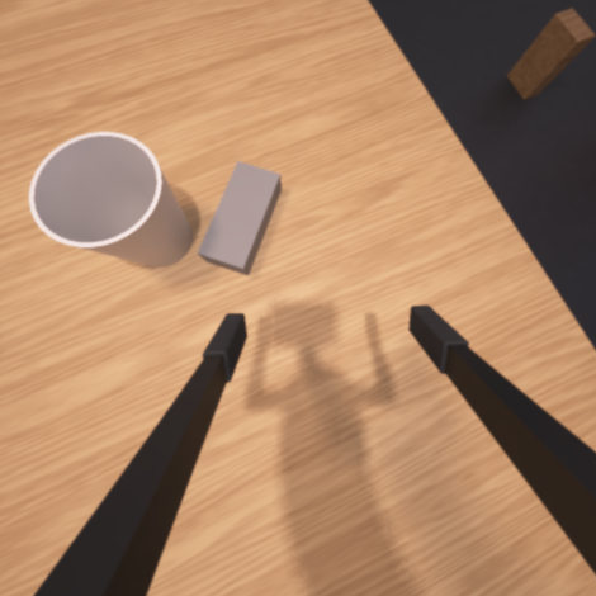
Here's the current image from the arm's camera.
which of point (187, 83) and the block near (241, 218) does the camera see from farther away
Point (187, 83) is more distant.
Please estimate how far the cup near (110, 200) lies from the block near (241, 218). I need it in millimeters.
That's roughly 117 mm.
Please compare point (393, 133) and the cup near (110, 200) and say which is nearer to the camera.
That would be the cup near (110, 200).
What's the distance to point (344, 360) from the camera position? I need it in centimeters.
About 27.0 cm from the camera.
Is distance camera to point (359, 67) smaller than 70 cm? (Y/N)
Y
